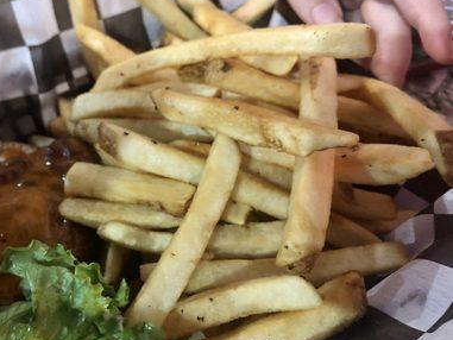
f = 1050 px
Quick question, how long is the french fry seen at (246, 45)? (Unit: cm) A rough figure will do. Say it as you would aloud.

ten centimetres

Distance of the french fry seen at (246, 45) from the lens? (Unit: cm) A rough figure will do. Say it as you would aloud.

thirty-nine centimetres

